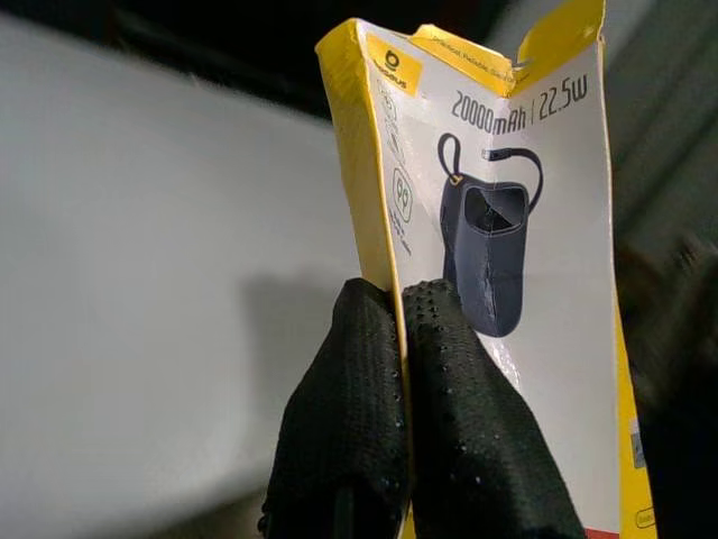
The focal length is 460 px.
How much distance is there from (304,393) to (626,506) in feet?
0.31

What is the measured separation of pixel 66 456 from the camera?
0.581 ft

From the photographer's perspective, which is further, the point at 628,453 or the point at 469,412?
the point at 628,453

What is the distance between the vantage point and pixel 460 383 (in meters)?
0.06

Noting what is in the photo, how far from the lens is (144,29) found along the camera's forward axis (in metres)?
1.01

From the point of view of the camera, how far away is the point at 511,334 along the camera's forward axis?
0.424 feet

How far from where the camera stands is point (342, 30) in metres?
0.12

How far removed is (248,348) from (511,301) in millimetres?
185

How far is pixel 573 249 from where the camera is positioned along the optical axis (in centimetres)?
12.9

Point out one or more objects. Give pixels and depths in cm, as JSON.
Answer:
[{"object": "yellow package", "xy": [506, 224], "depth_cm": 14.0}]

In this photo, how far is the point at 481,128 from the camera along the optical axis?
14.7 cm

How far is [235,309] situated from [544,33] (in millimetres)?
234

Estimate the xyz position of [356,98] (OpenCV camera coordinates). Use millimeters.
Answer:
(-1, -40, 110)

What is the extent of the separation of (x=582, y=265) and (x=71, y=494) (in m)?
0.19

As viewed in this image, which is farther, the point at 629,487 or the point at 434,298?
the point at 629,487

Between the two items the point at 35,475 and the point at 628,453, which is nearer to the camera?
the point at 628,453

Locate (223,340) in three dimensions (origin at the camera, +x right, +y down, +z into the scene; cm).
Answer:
(-8.1, 4.6, 27.1)

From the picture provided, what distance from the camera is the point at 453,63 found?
143 millimetres
